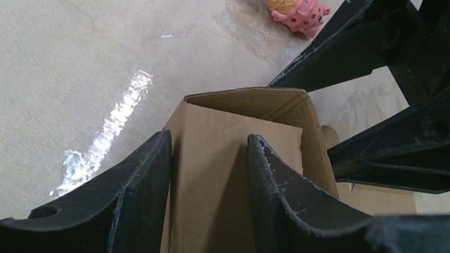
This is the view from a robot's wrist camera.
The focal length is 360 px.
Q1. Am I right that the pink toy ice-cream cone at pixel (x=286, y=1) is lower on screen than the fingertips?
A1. no

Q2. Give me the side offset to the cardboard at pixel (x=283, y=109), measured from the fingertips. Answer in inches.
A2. right 1.4 in

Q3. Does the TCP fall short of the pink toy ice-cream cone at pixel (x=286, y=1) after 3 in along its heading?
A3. yes

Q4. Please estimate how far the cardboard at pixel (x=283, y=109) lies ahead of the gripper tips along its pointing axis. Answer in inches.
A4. 1.0 in

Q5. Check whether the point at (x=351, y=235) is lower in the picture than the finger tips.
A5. yes

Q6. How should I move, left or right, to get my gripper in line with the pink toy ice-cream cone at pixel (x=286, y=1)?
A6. right

